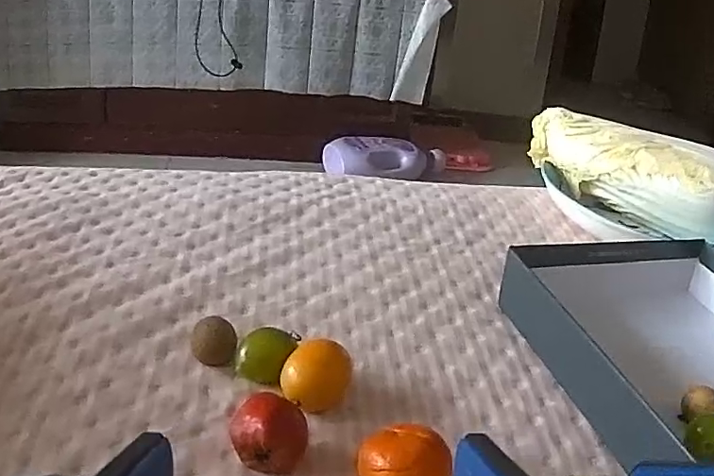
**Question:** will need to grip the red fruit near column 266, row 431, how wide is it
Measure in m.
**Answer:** ~0.035 m

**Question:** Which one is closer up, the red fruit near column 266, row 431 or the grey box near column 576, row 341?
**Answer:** the red fruit

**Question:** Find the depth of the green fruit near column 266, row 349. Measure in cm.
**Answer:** ~34.8 cm

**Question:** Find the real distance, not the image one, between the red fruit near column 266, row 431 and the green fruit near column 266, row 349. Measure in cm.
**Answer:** ~6.5 cm

